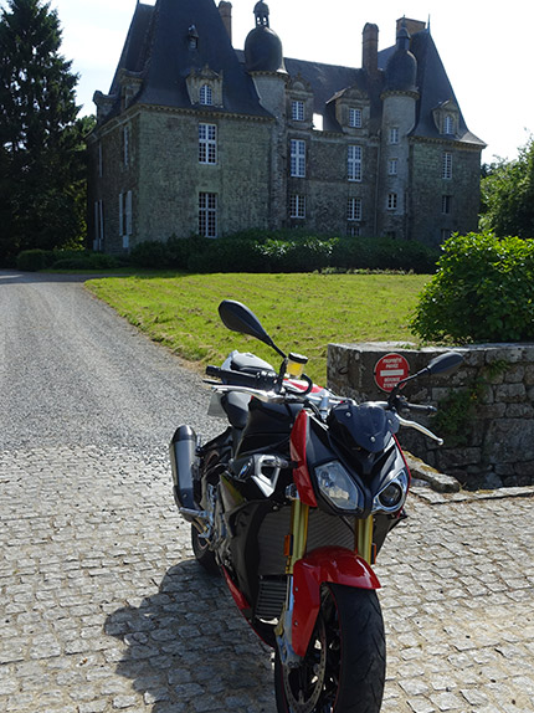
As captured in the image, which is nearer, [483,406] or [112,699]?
[112,699]

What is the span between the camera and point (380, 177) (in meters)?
42.6

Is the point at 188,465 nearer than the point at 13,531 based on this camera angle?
Yes

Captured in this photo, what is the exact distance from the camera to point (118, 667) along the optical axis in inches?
127

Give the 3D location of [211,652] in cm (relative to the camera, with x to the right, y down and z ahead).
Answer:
(-26, 140, 339)

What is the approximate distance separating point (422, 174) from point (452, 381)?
121ft

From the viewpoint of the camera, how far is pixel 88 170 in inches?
1698

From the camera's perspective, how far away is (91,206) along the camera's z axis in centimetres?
4318

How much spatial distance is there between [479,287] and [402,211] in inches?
1385

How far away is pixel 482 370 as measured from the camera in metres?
7.70

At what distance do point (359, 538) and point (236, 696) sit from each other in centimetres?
103

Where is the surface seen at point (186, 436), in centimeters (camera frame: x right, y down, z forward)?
(-47, 47, 427)

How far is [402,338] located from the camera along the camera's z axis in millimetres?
10637

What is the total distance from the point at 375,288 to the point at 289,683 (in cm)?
2045

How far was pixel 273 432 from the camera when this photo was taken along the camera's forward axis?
2.96 m

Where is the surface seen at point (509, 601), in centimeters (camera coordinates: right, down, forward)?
(134, 135, 394)

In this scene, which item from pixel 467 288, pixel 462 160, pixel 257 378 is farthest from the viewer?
pixel 462 160

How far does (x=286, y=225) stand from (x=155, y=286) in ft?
58.0

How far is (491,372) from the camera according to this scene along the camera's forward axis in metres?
7.71

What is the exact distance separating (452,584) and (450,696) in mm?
1152

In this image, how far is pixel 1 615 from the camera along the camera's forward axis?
3.69 metres

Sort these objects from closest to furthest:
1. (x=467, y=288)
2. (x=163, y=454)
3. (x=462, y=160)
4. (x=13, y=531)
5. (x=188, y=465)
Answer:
(x=188, y=465), (x=13, y=531), (x=163, y=454), (x=467, y=288), (x=462, y=160)
